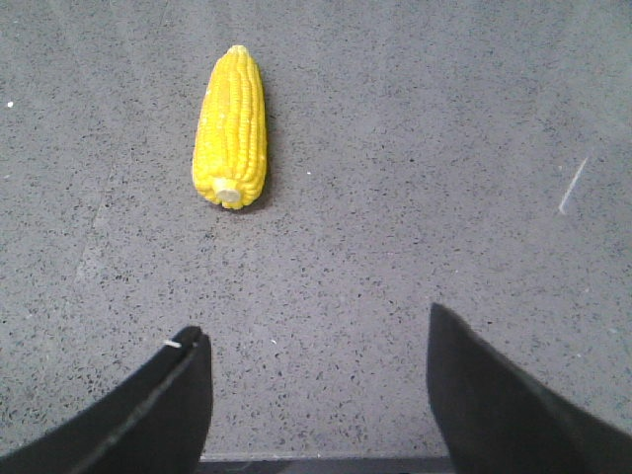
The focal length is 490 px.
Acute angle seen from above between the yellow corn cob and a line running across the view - 87 degrees
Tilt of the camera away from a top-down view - 36 degrees
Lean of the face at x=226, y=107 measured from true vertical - 84 degrees
